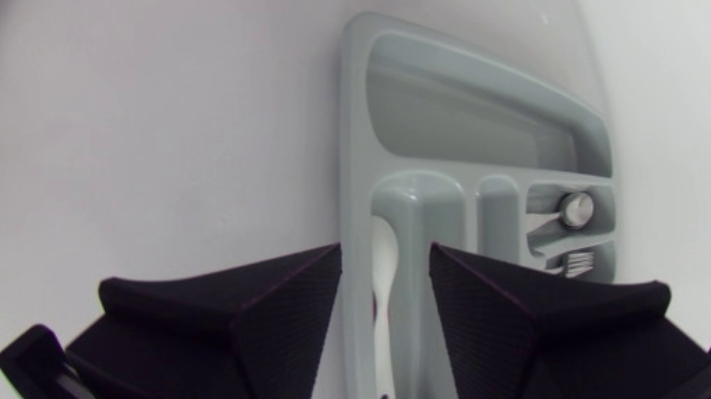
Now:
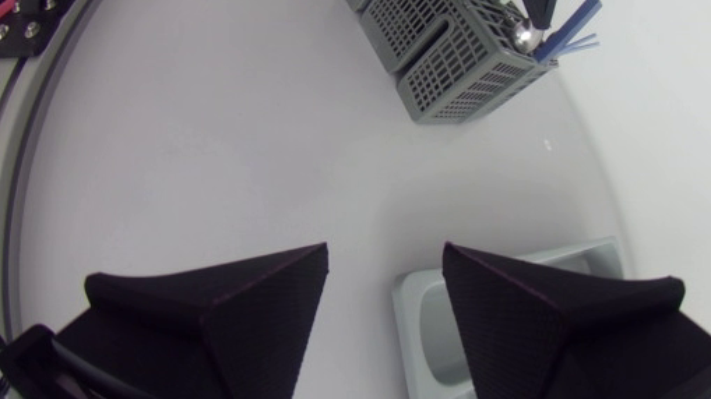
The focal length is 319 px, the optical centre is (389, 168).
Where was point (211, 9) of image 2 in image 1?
out of view
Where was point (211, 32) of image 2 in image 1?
out of view
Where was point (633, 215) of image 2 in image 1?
[625, 127]
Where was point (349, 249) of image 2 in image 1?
[306, 2]
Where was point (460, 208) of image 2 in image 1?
[437, 14]
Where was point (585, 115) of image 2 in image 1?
[588, 20]
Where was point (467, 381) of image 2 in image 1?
[418, 161]
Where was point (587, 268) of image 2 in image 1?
[573, 144]
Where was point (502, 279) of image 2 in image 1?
on the gripper
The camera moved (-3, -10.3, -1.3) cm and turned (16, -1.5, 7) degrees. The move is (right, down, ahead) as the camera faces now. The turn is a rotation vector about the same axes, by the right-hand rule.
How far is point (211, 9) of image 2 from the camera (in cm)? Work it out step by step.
In image 1: out of view, so can't triangulate
Depth by eye ≈ 23.7 cm
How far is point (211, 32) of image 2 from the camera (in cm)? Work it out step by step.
In image 1: out of view, so can't triangulate
Depth by eye ≈ 22.7 cm
